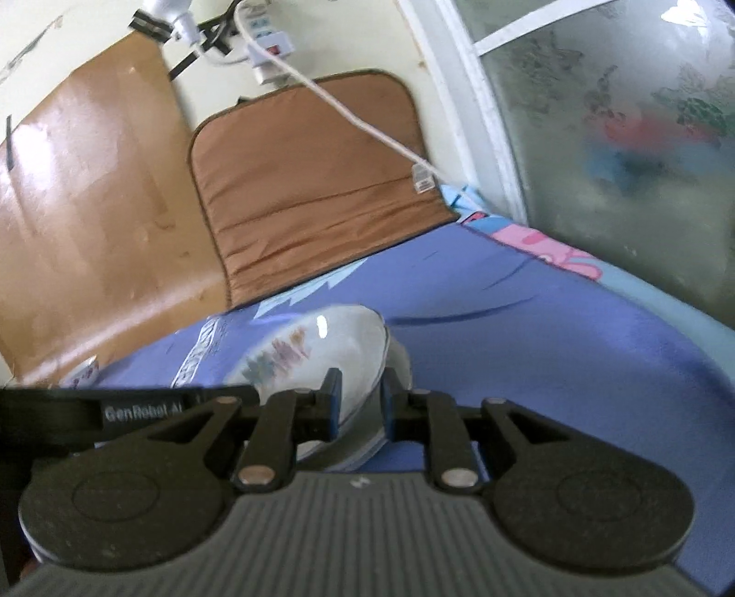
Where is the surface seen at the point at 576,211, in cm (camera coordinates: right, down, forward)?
(29.9, -12.3, 41.4)

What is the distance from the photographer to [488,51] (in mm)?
393

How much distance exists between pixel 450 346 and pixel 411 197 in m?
0.387

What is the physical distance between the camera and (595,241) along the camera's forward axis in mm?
404

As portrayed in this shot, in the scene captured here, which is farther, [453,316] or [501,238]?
[501,238]

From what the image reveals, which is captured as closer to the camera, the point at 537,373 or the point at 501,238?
the point at 537,373

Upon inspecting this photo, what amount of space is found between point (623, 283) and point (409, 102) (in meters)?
0.456

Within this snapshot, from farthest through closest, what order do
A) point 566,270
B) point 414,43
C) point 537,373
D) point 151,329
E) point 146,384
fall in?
point 151,329 > point 414,43 > point 146,384 > point 566,270 > point 537,373

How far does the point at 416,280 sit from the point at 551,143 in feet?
0.971

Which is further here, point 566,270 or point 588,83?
point 588,83

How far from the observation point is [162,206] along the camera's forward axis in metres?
0.485

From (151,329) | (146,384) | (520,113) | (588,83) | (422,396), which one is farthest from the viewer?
(151,329)

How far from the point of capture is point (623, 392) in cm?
12.5

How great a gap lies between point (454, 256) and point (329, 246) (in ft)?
0.795

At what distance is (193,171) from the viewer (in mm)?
471

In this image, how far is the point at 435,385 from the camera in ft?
0.611

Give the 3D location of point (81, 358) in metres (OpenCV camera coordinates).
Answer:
(-0.592, 0.128, 0.524)

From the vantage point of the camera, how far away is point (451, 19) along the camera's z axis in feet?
1.324

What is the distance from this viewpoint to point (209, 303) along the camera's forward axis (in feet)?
1.774

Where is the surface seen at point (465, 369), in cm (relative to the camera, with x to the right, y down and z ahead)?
(5.6, 4.0, 18.8)

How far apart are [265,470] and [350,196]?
1.664 feet

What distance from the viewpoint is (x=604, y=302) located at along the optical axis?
0.168 meters

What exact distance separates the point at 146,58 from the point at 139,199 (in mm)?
255
